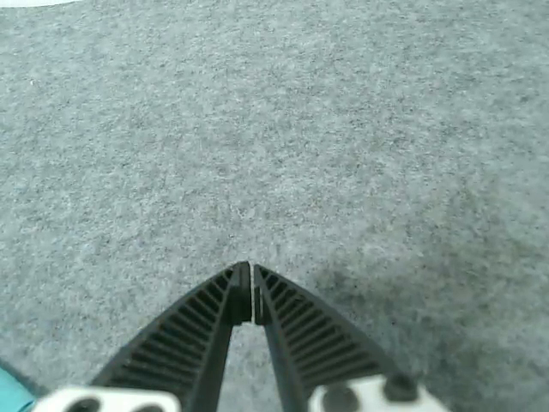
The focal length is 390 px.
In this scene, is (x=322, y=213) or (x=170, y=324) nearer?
(x=170, y=324)

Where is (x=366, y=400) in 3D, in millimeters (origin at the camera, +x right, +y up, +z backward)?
(19, -37, -74)

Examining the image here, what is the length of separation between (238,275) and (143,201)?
9.0 cm

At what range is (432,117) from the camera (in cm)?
20.2

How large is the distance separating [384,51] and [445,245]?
0.372 ft

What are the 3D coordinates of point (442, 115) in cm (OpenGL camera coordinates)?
(9.0, 4.4, -20.2)

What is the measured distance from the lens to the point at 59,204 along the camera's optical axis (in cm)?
19.5

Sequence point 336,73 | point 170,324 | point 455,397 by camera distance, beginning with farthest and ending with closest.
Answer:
point 336,73 → point 455,397 → point 170,324

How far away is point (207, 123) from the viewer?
20.6 cm

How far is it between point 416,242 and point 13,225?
19.1cm

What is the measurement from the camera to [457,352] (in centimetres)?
15.8

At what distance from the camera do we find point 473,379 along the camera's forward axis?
154 millimetres

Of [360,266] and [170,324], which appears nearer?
[170,324]

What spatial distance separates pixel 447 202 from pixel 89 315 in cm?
16.9

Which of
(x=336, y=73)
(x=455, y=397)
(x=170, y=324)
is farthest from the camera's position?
(x=336, y=73)

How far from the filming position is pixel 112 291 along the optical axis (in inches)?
6.94

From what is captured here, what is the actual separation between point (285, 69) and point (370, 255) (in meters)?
0.111

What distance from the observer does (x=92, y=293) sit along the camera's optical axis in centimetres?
17.7

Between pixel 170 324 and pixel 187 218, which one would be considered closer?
pixel 170 324

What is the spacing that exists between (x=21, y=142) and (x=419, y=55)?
0.222 m

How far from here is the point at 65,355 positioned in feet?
0.536

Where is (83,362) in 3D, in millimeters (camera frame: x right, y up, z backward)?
(-76, -66, -162)

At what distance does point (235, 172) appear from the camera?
19.2 centimetres
